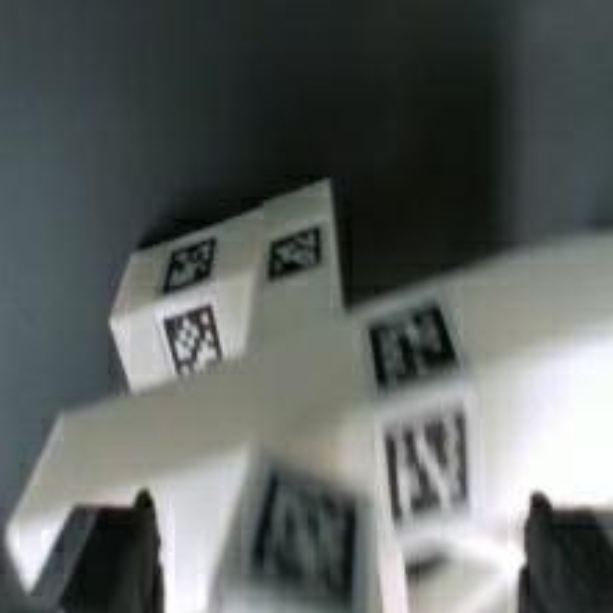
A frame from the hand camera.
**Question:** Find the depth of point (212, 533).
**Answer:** 0.114 m

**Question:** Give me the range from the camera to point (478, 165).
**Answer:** 0.191 m

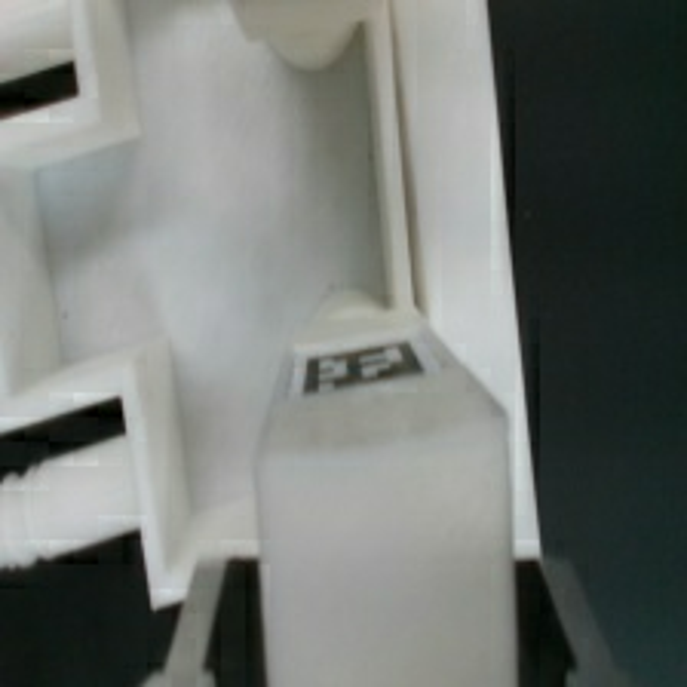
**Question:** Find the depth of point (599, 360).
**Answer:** 0.147 m

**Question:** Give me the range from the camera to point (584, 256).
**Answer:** 0.144 m

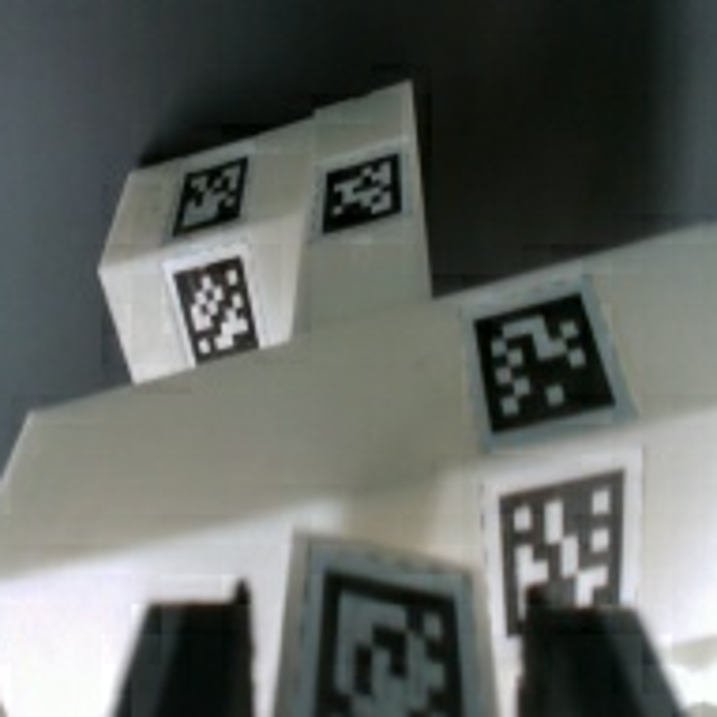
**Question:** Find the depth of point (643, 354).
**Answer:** 0.103 m

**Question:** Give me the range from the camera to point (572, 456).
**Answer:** 0.097 m

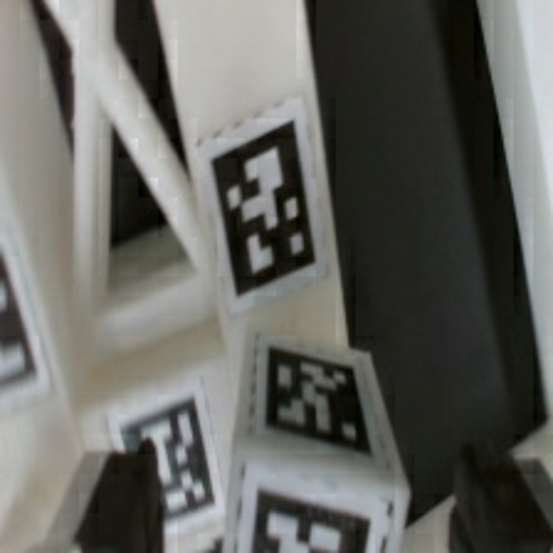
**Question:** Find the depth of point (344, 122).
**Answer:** 0.189 m

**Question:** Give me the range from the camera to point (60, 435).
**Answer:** 0.104 m

